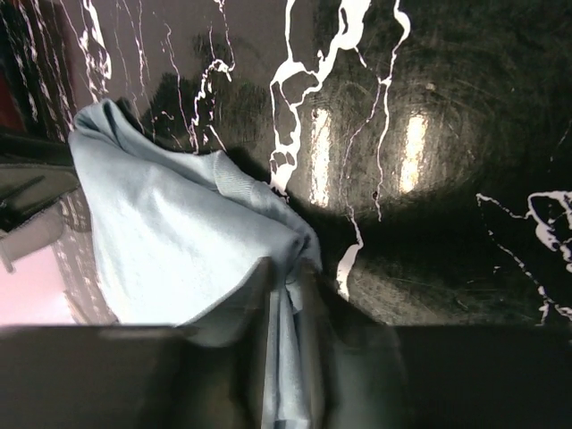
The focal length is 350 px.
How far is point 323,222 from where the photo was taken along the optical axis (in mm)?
151

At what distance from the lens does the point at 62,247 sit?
25.83 inches

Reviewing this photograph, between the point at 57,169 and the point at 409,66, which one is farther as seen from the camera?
the point at 57,169

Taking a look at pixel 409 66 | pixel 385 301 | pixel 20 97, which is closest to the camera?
pixel 409 66

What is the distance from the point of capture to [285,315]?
6.13 inches

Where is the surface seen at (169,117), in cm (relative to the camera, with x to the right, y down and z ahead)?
(-7.4, -6.2, 21.5)

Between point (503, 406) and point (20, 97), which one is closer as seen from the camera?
point (503, 406)

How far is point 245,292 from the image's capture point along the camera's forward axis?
0.101 meters

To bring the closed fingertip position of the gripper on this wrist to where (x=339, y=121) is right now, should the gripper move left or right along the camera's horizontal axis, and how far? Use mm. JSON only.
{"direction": "right", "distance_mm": 20}

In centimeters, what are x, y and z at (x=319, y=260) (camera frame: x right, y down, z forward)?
(1.3, 1.9, 15.6)

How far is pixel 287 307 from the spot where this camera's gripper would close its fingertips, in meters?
0.020

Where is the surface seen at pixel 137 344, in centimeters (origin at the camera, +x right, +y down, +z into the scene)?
(-1.4, 1.2, 3.3)

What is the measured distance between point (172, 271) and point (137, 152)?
9.4 centimetres

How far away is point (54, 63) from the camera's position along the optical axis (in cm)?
33.8

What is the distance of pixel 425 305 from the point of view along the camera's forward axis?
128mm

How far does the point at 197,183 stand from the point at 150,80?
0.078 meters

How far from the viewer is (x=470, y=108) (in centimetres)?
9.7

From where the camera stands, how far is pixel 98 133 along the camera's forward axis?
269mm

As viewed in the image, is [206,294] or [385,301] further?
[206,294]

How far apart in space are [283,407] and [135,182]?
0.519 feet

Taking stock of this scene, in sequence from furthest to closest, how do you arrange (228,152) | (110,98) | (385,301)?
1. (110,98)
2. (228,152)
3. (385,301)

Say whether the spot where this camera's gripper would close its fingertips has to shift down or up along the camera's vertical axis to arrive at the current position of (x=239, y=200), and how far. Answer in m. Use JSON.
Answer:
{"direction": "up", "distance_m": 0.028}

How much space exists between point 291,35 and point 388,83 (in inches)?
1.76

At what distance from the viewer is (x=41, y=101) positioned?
1.378ft

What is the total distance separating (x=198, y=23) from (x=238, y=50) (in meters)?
0.031

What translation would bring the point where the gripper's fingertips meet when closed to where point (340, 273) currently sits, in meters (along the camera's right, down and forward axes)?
(0.024, 0.005, 0.005)

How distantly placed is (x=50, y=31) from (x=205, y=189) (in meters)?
0.267
